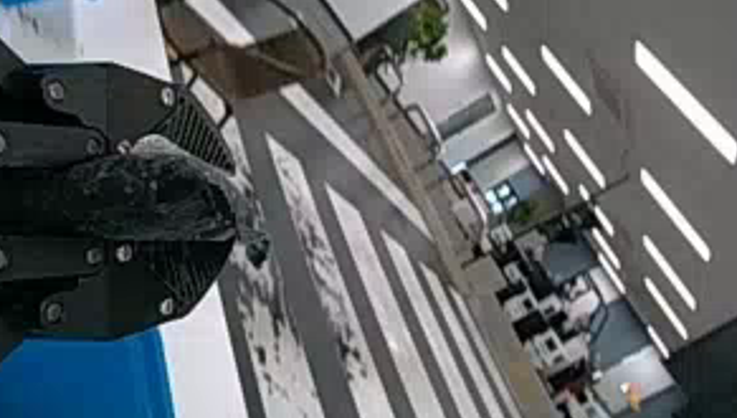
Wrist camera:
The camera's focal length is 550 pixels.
(1) How far off is pixel (348, 348) from pixel (436, 117)? Use cm.
Solution: 531
(2) Need the closer of pixel (348, 348) and pixel (414, 373) to the camera.
Solution: pixel (348, 348)
(3) Calculate the distance from pixel (383, 287) to pixel (84, 383). Use cm.
Solution: 370
